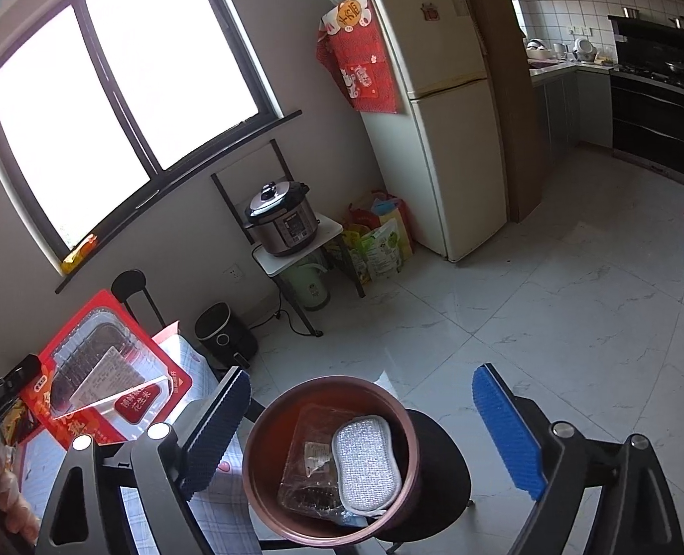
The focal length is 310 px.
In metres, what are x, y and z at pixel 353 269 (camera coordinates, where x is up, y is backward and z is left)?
(0.042, -1.511, -0.056)

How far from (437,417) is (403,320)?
512 mm

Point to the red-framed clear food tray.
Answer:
[107,376]

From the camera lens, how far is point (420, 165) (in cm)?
125.7

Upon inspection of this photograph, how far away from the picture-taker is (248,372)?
4.946ft

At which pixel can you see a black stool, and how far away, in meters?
(441, 470), 0.499 meters

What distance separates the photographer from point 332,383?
446 mm

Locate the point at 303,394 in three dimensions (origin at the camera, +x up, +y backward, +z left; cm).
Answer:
(-18.5, -45.9, 6.3)

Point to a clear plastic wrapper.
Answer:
(307,470)

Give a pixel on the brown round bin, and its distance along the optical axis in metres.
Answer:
(262,455), 0.412 metres

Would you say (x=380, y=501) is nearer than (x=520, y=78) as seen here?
Yes

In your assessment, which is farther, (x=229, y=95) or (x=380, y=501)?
(x=229, y=95)

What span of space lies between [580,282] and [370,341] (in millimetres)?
1060

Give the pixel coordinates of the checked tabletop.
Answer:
(222, 520)

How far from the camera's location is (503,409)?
0.082 metres

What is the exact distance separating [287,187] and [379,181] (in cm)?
73.8

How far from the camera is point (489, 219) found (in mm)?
1489

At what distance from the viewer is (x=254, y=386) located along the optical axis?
4.669 feet

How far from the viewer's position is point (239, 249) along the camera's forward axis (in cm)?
158.0

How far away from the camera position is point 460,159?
1226 millimetres

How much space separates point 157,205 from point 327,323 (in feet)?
3.438

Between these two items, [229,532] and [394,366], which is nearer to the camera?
[229,532]
